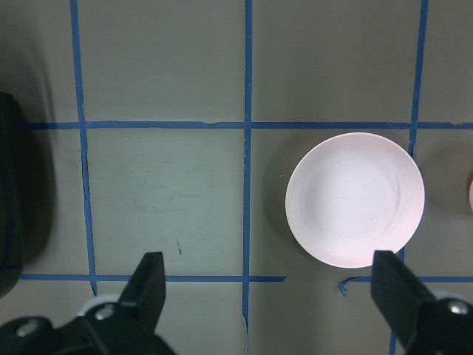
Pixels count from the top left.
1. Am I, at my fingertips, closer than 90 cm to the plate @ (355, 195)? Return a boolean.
True
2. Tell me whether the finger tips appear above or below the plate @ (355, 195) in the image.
Below
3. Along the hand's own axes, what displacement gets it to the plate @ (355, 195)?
Right by 14.7 cm, down by 6.2 cm, forward by 34.8 cm
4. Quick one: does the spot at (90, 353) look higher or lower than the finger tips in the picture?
Lower
